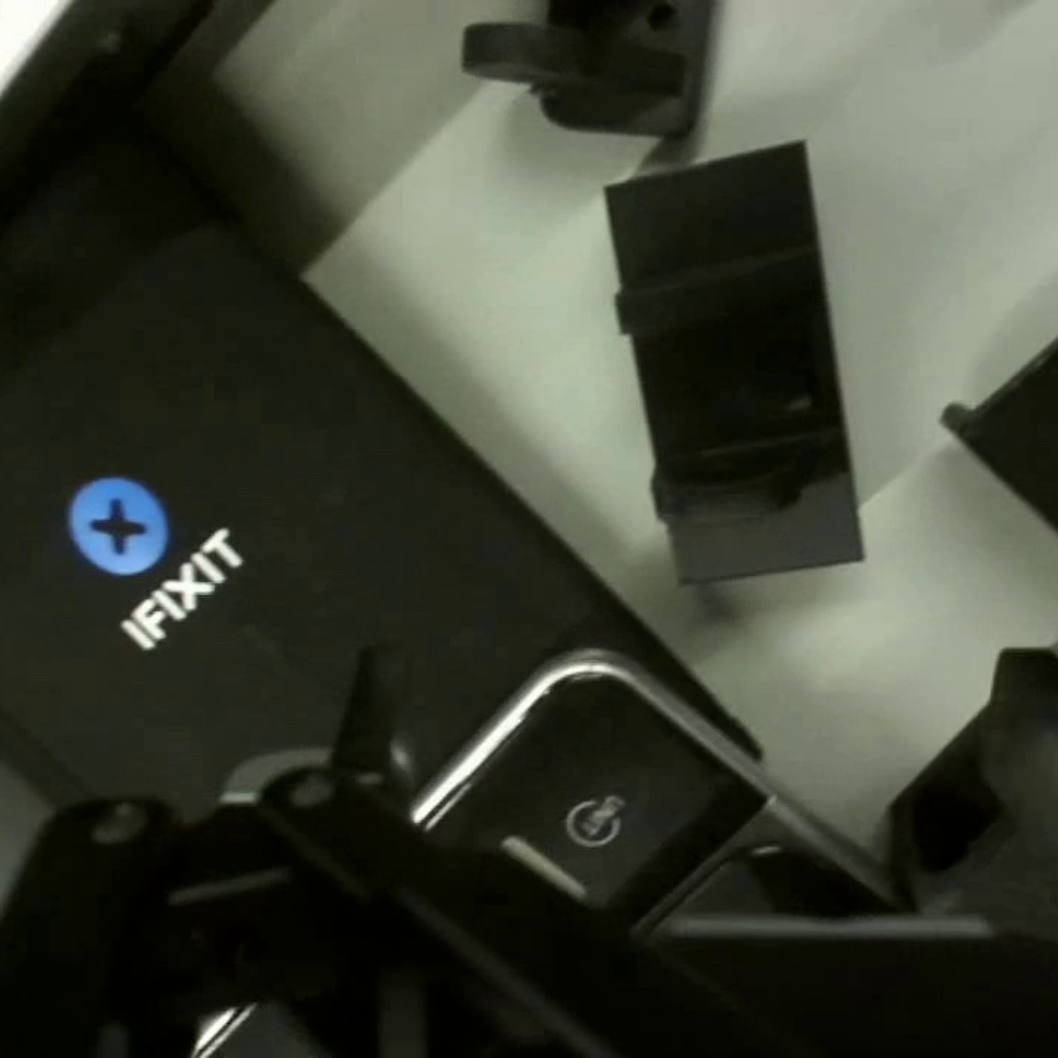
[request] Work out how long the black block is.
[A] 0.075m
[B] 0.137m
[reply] [A]
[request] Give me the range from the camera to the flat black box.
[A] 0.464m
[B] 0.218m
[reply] [B]
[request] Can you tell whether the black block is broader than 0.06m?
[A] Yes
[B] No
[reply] [B]
